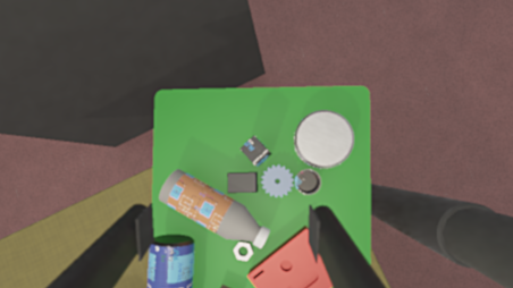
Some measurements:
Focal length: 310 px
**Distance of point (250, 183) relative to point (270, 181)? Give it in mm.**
31

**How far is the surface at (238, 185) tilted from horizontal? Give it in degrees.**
0

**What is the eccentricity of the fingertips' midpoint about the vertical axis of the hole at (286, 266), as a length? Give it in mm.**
116

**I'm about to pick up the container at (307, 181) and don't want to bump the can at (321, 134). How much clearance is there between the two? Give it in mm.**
6

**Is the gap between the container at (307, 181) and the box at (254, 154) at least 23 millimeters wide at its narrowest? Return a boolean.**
true

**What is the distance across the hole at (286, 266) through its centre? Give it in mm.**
17

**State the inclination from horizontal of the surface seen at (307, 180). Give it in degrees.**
0

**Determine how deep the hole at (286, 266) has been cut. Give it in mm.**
14

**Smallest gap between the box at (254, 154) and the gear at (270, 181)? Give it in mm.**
12

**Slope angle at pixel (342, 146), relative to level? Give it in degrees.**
1

